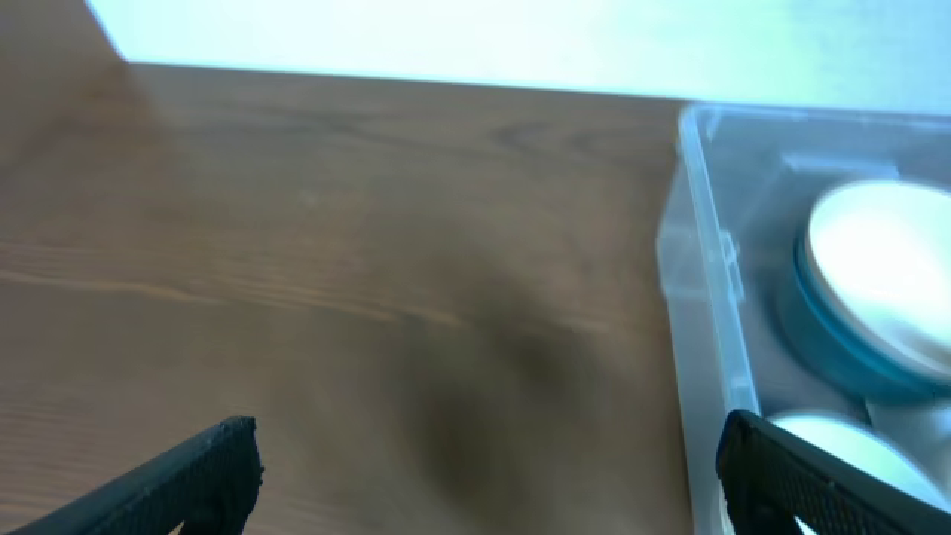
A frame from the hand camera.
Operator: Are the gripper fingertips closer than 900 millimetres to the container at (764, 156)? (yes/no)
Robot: yes
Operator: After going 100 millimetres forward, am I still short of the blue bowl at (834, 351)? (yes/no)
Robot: yes
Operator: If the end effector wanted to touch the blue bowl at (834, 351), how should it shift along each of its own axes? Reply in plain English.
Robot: The gripper should go 255 millimetres to the right, 131 millimetres down and 211 millimetres forward.
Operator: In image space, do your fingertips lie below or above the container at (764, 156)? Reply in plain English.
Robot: The fingertips appear below the container at (764, 156) in the image.
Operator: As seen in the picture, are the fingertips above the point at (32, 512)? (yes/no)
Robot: Yes.
